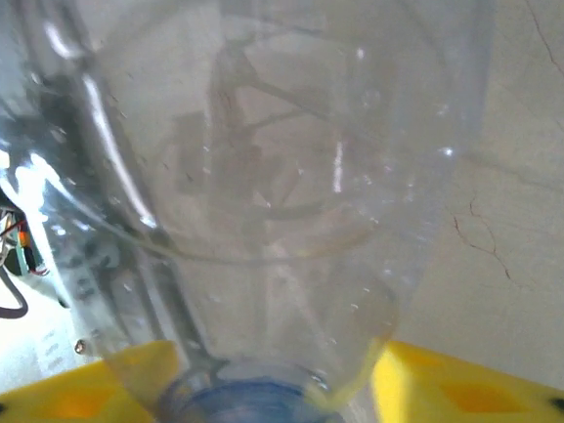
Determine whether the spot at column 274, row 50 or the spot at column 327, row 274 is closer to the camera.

Going with the spot at column 327, row 274.

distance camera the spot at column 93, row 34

About 32.0 cm.

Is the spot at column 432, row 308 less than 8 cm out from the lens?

no

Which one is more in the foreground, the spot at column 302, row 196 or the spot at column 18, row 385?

Closer: the spot at column 302, row 196

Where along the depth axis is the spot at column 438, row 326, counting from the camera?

Maybe 17.3 cm.

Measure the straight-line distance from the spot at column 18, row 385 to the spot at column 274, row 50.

Best guess: 32.1 cm.

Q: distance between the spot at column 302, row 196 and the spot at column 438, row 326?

It comes to 9.2 cm.

